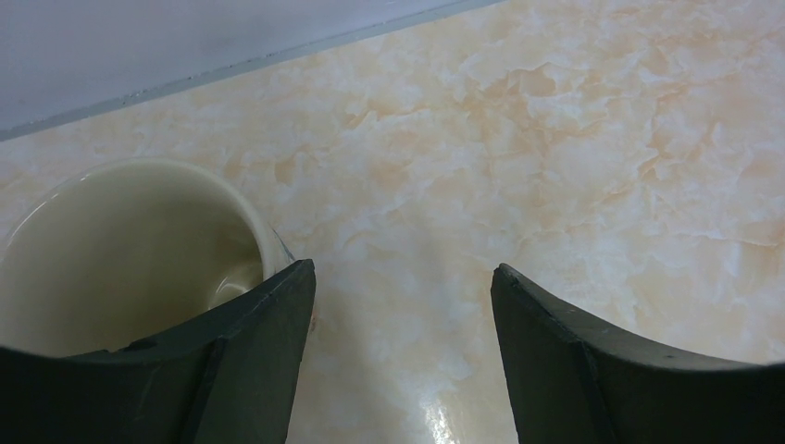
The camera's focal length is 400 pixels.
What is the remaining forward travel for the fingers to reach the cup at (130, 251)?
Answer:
0.018 meters
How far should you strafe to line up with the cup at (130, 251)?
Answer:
0.115 meters to the left
